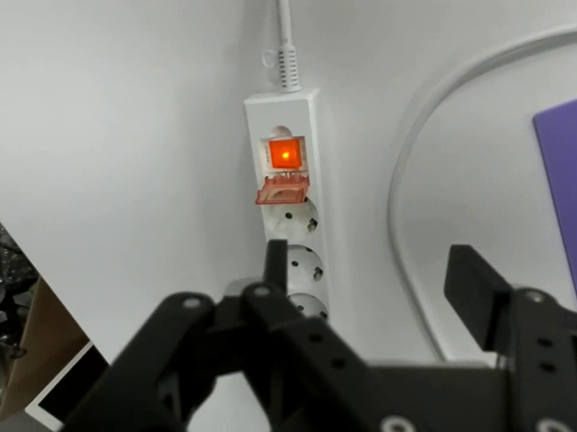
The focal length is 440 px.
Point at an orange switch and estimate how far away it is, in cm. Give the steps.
Location: (283, 147)
Edges: (271, 155), (301, 152)
Size in the image = sqrt((301 - 271)^2 + (155 - 152)^2) = 30 px
Real size: about 2.1 cm
Depth = focal length * real size / size in the image = 440 * 2.1 / 30 = 30.8 cm
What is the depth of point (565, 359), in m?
0.090
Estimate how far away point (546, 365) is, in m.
0.088
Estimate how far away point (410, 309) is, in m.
0.381
